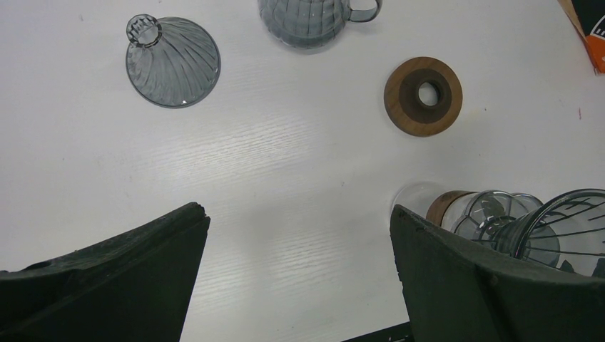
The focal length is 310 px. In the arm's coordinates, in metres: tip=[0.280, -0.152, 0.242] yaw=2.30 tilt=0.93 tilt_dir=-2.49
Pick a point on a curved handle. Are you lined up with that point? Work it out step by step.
Curved handle: at (362, 16)
Where the gripper would land if lowered vertically: (285, 194)
Offset right in the picture ≈ 0.094 m
Offset up in the picture ≈ 0.223 m
Picture right, in the arm's axes = (cos(yaw), sin(yaw)) = (cos(2.30), sin(2.30)) = (-0.666, 0.746)
Picture up, in the arm's axes = (-sin(yaw), cos(yaw)) = (-0.746, -0.666)
Move = offset right · picture right + offset up · picture up = 0.094 · (-0.666, 0.746) + 0.223 · (-0.746, -0.666) = (-0.229, -0.078) m
Target = tip + move = (0.280, -0.152) + (-0.229, -0.078) = (0.051, -0.230) m
Length of the move = √((-0.229)² + (-0.078)²) = 0.242 m
Lined up (within 0.02 m)? 0.242 ≥ 0.02, so no
